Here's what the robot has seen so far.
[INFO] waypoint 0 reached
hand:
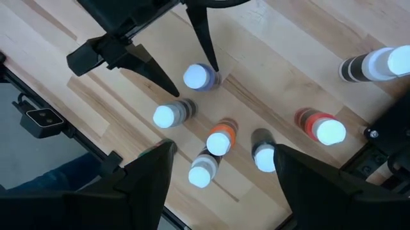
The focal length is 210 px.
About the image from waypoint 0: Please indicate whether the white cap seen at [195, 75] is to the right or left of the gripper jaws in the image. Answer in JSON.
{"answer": "left"}
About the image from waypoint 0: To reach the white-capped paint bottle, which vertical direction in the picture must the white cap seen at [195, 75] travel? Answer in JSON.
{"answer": "down"}
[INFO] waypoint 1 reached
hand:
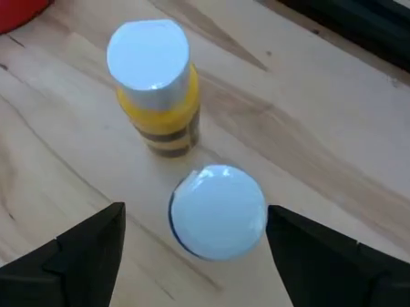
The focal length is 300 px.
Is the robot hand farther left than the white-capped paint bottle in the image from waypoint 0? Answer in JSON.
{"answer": false}
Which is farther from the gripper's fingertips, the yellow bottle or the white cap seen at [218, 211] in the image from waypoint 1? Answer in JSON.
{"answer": "yellow bottle"}
